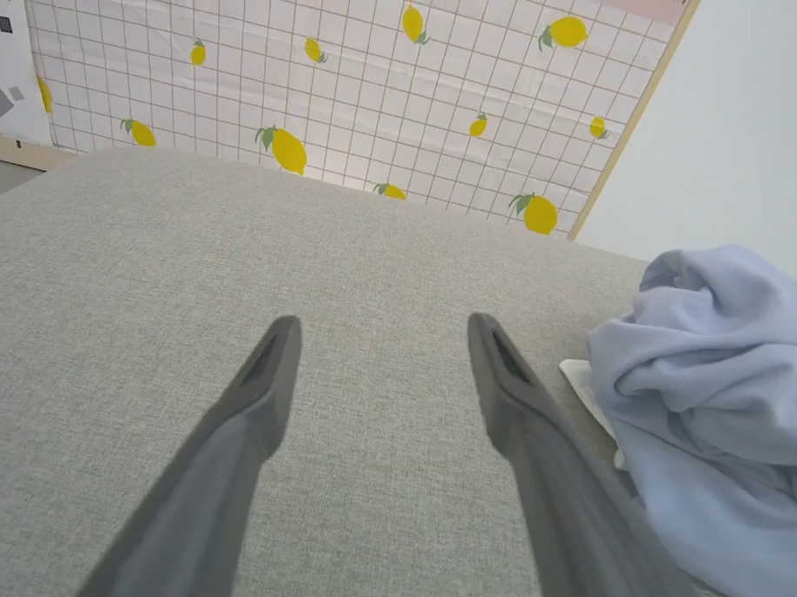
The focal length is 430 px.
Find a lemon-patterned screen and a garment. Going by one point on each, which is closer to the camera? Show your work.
Lemon-patterned screen: at (335, 88), depth: about 85.6 cm
Garment: at (753, 419), depth: about 16.6 cm
Comparison: 16.6 < 85.6
Answer: garment
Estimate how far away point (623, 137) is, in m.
0.849
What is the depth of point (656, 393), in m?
0.206
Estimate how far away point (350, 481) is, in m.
0.191
